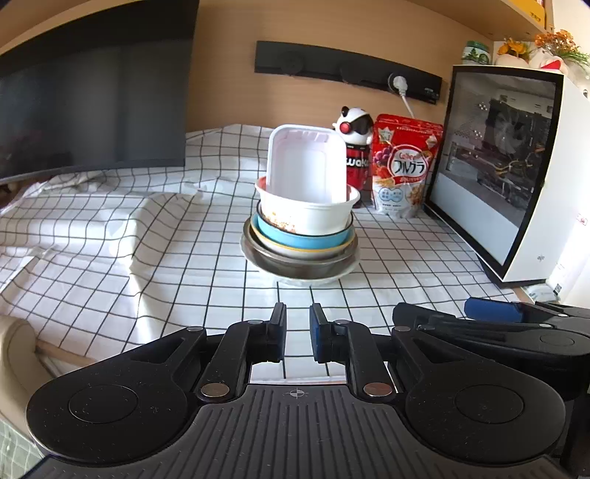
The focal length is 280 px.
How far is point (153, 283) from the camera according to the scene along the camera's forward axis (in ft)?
1.188

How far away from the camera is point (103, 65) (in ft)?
1.385

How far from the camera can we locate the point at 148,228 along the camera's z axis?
445 mm

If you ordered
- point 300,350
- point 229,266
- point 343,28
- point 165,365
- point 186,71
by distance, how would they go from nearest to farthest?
point 165,365 < point 300,350 < point 229,266 < point 186,71 < point 343,28

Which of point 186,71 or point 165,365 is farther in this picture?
point 186,71

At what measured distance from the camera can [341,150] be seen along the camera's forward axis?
40.4cm

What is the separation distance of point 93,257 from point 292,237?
35.3 centimetres

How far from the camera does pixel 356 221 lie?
0.606m

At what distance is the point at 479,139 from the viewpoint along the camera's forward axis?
0.492 meters

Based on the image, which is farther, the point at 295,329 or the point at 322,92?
the point at 322,92

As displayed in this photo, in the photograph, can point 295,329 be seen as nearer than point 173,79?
Yes

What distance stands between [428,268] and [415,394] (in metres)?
0.472

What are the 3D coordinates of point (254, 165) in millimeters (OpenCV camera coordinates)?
(-99, -185, 641)

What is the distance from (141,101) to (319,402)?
0.649 m

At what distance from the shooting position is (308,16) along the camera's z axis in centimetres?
50.4

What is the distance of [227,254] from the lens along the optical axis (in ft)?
1.472

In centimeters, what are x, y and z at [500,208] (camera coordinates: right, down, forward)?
(40.7, -6.8, 43.6)

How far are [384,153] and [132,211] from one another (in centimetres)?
54.0

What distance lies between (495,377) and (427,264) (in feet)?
1.560

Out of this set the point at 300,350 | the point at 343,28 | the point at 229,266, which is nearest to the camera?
the point at 300,350

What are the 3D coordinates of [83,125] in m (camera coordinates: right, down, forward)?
(-0.516, -0.285, 0.474)

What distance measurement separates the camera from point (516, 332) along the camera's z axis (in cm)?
9.2

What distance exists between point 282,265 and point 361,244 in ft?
0.718
